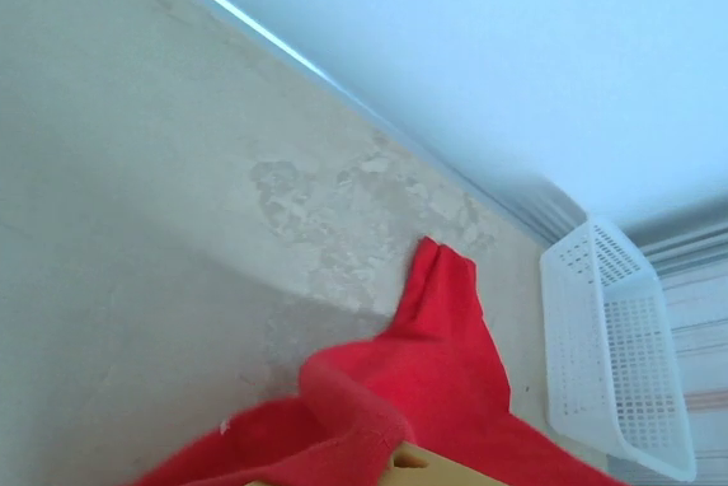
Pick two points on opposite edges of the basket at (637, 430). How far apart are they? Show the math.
Actual span ≈ 31.6 cm
Edges: (588, 221), (624, 458)
Apparent span = √((624 − 588)² + (458 − 221)²) = 240 px
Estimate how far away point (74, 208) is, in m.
0.328
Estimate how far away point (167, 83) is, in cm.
40.4
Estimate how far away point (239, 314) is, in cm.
39.1
